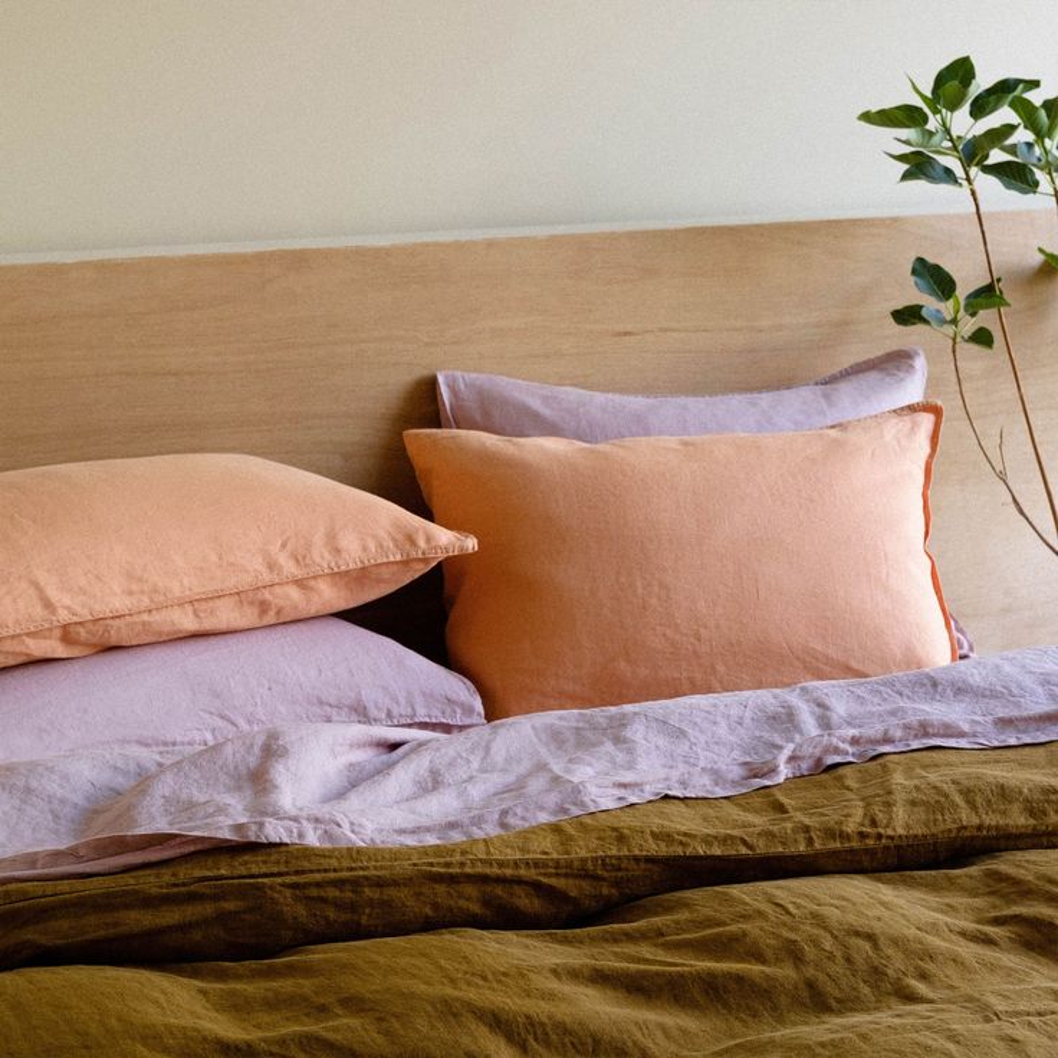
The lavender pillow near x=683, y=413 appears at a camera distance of 3.06 meters.
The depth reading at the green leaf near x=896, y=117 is 3.05 meters.
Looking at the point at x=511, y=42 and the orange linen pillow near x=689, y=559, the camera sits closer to the orange linen pillow near x=689, y=559.
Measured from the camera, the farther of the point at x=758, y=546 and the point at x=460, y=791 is the point at x=758, y=546.
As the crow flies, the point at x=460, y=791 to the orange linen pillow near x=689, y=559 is 0.60 meters.
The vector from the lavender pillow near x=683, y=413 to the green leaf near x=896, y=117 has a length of 0.51 meters.
